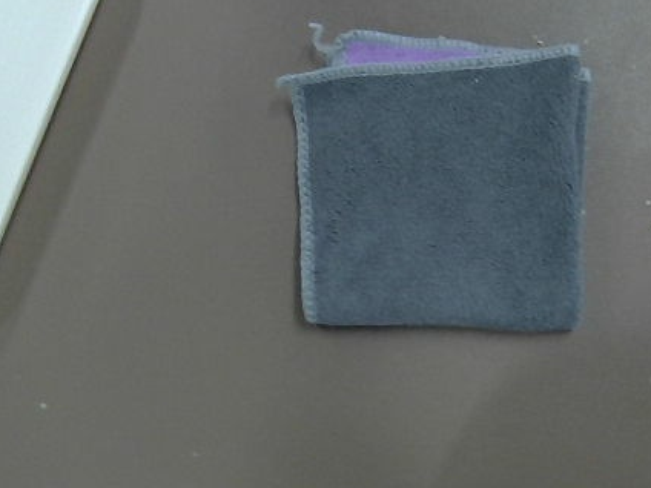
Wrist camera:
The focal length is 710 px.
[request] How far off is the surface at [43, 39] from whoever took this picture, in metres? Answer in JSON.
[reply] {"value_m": 0.349}
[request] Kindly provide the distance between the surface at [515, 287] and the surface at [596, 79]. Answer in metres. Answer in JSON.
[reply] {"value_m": 0.103}
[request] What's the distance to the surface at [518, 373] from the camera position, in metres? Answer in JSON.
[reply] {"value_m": 0.312}
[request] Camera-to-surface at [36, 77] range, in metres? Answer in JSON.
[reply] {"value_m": 0.348}
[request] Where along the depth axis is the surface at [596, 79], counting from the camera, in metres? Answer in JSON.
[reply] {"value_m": 0.318}
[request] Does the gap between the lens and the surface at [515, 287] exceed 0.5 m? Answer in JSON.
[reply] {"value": false}
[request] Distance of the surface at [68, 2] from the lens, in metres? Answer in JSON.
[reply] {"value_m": 0.349}
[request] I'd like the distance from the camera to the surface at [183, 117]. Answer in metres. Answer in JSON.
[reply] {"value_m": 0.339}
